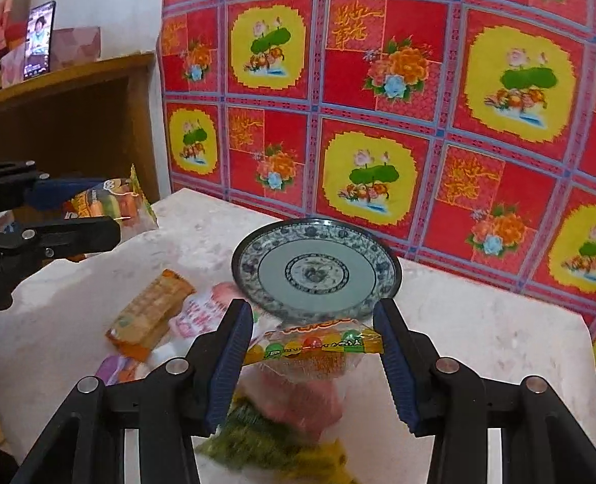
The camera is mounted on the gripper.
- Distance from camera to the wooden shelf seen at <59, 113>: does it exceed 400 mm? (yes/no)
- yes
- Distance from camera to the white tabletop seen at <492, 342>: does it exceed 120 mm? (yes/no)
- yes
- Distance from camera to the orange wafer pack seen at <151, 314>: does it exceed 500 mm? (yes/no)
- no
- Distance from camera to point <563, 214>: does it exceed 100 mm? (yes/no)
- yes
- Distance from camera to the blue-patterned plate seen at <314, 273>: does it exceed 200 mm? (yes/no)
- yes
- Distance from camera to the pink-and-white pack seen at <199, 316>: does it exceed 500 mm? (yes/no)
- no
